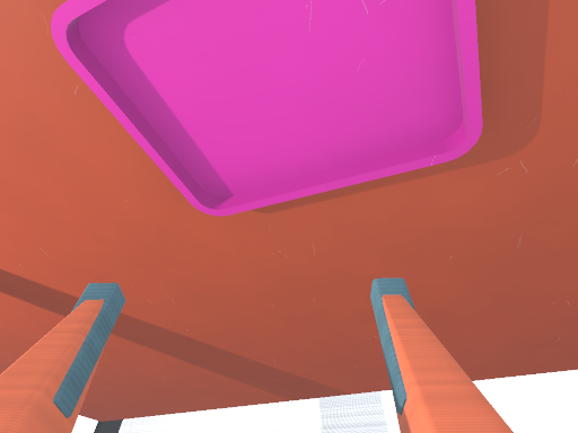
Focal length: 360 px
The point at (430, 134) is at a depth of 0.19m.
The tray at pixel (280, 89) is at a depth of 0.18m.
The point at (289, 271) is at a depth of 0.30m.
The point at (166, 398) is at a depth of 0.65m.
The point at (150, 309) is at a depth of 0.38m.
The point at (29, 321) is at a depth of 0.44m.
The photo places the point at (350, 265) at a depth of 0.29m.
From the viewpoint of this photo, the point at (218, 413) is 0.74m away.
